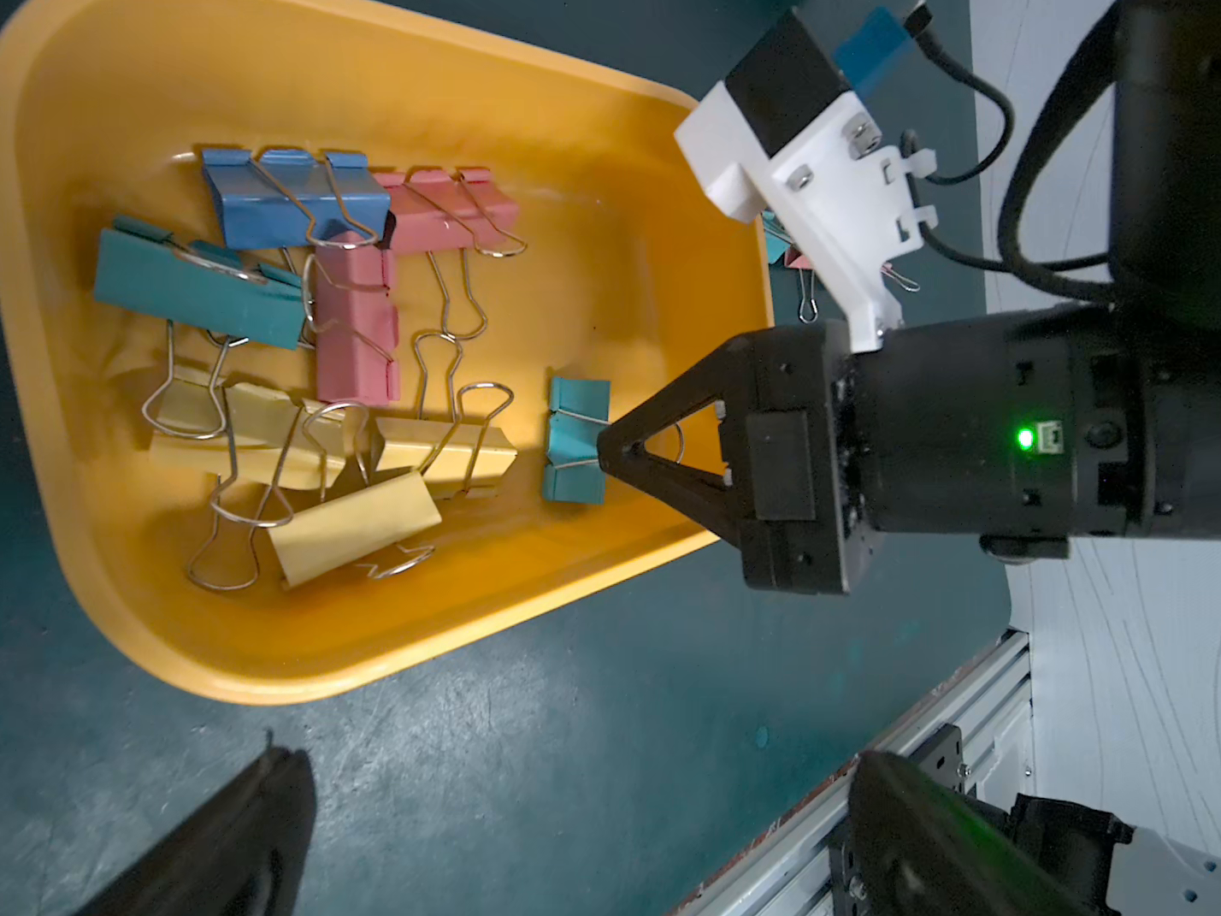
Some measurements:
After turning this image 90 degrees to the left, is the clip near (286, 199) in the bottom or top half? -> bottom
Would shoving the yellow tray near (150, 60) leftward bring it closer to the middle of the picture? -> no
